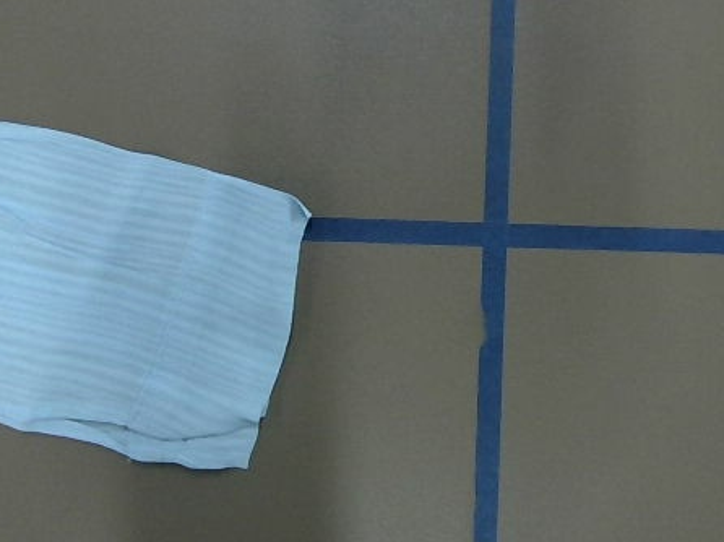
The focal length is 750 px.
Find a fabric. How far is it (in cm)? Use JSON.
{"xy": [73, 286], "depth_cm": 31.2}
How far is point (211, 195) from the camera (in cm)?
31.1
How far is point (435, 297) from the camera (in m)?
0.313
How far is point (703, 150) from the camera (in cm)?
31.3
